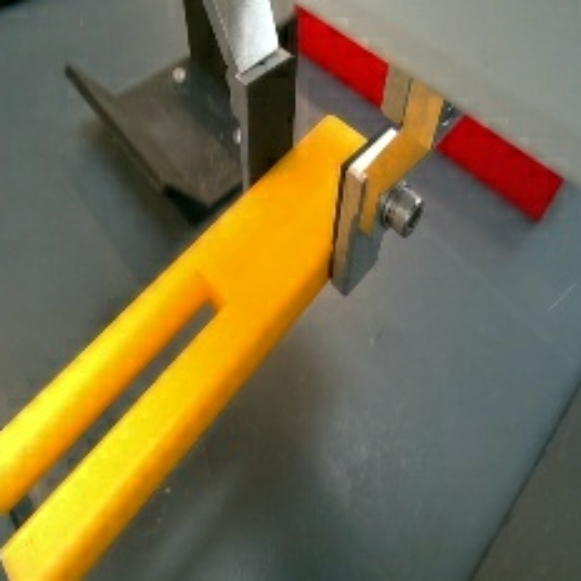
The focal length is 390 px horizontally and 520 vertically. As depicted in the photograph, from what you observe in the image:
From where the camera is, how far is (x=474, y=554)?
6.79 inches

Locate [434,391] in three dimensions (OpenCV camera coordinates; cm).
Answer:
(7.6, 4.0, 20.8)

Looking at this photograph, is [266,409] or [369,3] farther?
[266,409]

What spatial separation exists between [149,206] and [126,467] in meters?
0.18

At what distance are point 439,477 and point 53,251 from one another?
0.783ft

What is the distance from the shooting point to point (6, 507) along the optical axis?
0.10m

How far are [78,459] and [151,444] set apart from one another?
0.11 metres

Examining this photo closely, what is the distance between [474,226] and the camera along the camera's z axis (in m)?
0.26

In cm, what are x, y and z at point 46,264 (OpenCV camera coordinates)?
(-14.8, -1.2, 23.3)

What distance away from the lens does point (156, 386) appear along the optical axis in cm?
10.9

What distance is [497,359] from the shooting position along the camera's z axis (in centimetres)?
21.9

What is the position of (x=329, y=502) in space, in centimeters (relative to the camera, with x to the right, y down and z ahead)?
(1.8, 7.3, 17.9)

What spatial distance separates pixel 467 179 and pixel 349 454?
182mm

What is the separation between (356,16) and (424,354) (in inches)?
6.77

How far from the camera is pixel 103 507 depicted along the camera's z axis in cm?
9.5

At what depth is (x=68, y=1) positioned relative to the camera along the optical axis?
37.6 cm

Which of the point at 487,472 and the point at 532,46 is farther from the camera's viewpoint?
the point at 487,472

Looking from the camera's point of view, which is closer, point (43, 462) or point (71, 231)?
point (43, 462)

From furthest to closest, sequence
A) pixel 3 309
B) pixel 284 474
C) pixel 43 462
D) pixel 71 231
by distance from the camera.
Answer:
pixel 71 231
pixel 3 309
pixel 284 474
pixel 43 462

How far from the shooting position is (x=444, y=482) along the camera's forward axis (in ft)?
0.61

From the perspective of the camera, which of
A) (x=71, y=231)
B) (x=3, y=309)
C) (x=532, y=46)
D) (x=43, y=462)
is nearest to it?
(x=532, y=46)

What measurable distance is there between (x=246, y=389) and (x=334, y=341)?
0.172 feet

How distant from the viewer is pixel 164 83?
309mm
